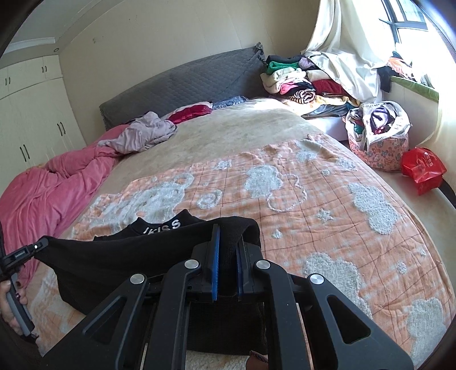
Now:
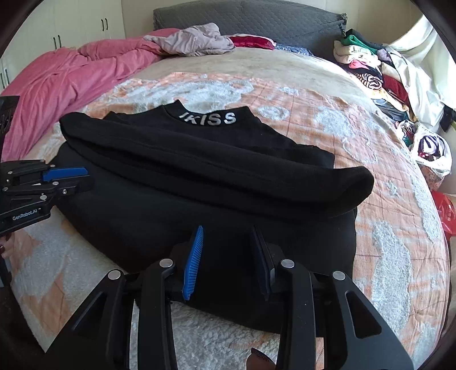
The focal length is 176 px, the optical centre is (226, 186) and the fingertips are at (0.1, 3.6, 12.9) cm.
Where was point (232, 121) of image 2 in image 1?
[178, 225]
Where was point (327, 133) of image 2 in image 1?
[253, 199]
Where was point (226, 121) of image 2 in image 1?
[173, 227]
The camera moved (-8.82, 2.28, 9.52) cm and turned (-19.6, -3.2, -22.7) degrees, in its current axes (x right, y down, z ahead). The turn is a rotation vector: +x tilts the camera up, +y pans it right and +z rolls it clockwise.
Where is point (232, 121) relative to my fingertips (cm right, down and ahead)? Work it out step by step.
Same point in image 1: (178, 225)
Lens distortion: too large to triangulate
Estimated depth ≈ 25.2 cm
Right of the camera ≈ 0.9 cm
Down from the camera ≈ -9.9 cm
From the fingertips = (right, down, depth) - fingertips = (0.9, -9.9, 25.2) - (0.1, 3.6, 12.9) = (0.8, -13.5, 12.3) cm
Is that point where the fingertips would close? no
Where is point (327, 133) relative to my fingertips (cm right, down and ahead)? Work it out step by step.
Same point in image 1: (253, 199)
Lens distortion: too large to triangulate
Estimated depth ≈ 26.3 cm
Right of the camera ≈ 17.8 cm
Down from the camera ≈ -9.5 cm
From the fingertips = (right, down, depth) - fingertips = (17.8, -9.5, 26.3) - (0.1, 3.6, 12.9) = (17.7, -13.1, 13.4) cm
Is that point where the fingertips would close? no
